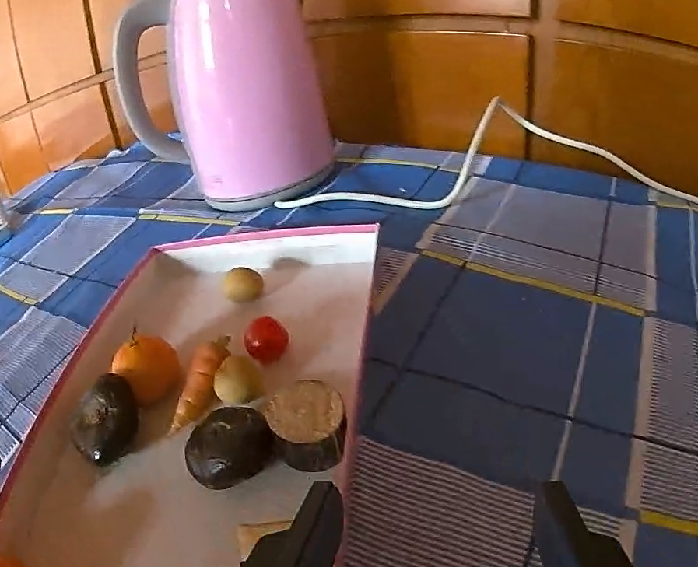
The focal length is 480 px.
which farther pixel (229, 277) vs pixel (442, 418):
Pixel (229, 277)
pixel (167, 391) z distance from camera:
256 mm
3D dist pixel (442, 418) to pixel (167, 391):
154 mm
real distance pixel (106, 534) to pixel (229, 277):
181 mm
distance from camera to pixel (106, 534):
190 mm
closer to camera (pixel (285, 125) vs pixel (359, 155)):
Pixel (285, 125)
